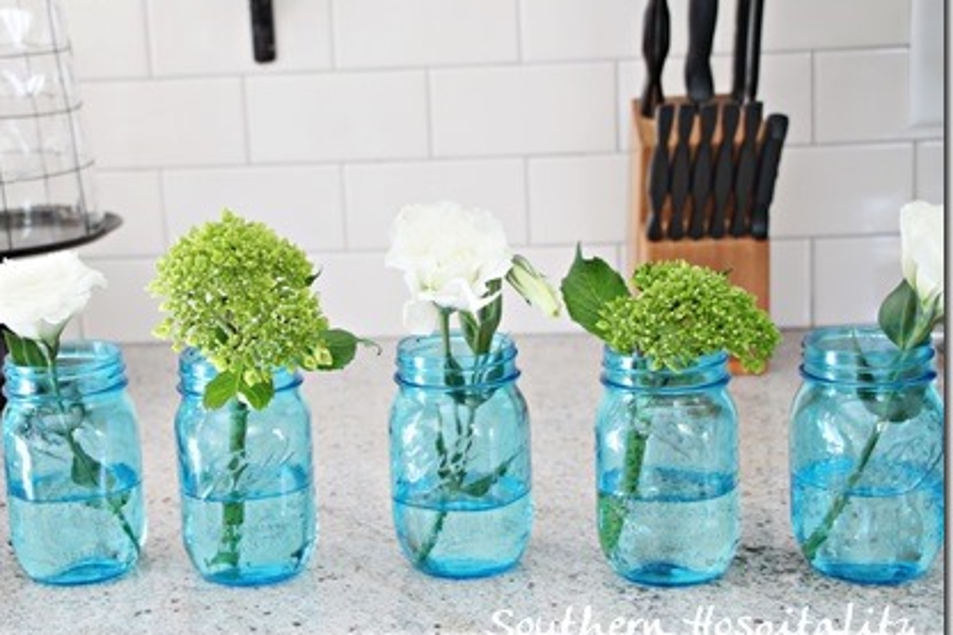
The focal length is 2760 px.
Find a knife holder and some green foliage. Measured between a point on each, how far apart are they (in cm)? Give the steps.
Knife holder: pixel (704, 248), depth ≈ 192.1 cm
Green foliage: pixel (672, 315), depth ≈ 148.9 cm
Offset across the image ≈ 8.1 cm
Depth offset = 192.1 − 148.9 = 43.2 cm
Total distance = √(offset across the image² + depth offset²) = √(8.1² + 43.2²) = 44.0 cm
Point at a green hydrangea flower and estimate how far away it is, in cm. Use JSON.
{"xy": [246, 308], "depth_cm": 148.5}
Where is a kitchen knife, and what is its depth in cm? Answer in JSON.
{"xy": [656, 30], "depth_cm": 196.2}
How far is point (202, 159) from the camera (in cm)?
208.2
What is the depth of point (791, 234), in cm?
205.6
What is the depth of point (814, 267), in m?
2.06
